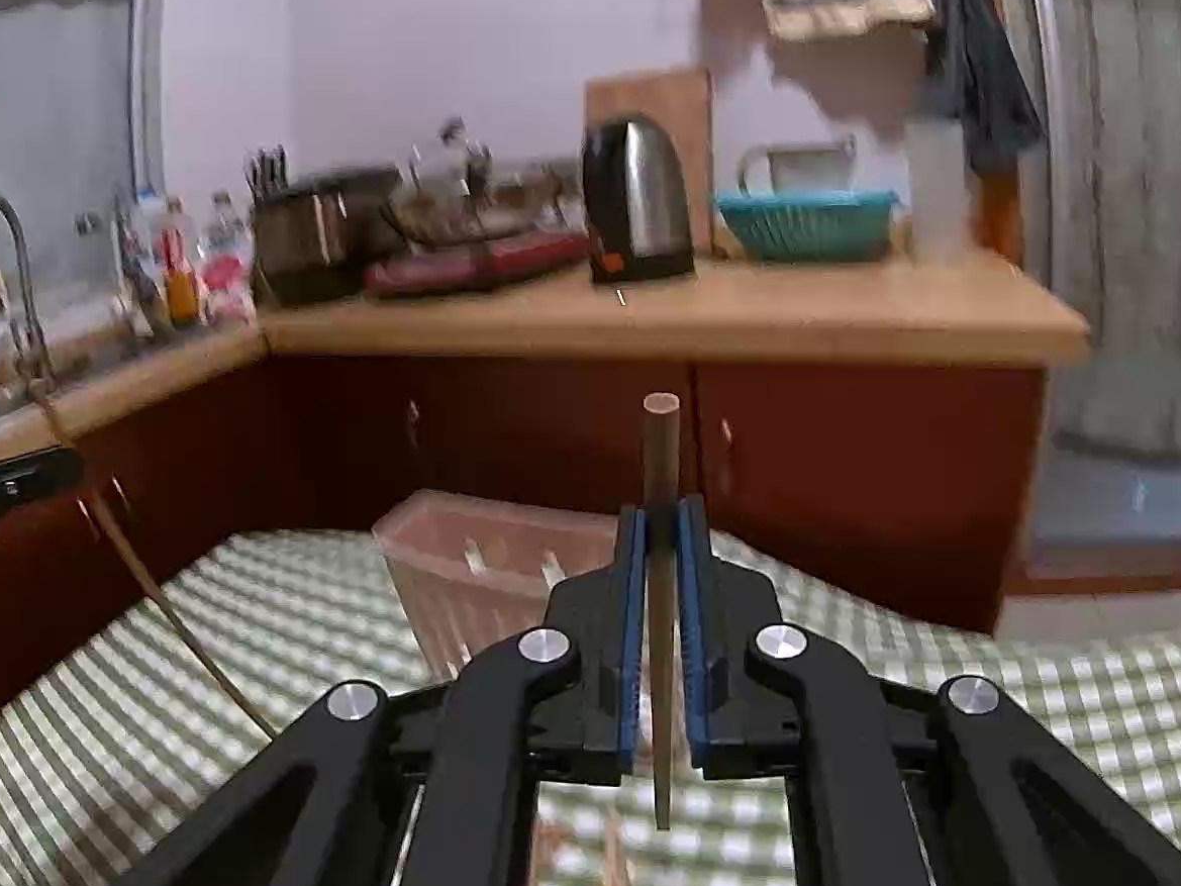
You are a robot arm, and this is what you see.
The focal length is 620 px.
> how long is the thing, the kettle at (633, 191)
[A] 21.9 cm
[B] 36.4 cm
A
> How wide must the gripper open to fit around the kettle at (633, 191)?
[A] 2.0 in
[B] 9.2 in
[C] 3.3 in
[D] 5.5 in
D
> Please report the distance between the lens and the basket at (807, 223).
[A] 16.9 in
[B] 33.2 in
B
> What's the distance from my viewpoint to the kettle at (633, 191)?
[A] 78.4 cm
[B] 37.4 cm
A
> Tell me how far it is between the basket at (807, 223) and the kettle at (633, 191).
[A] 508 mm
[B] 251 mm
B
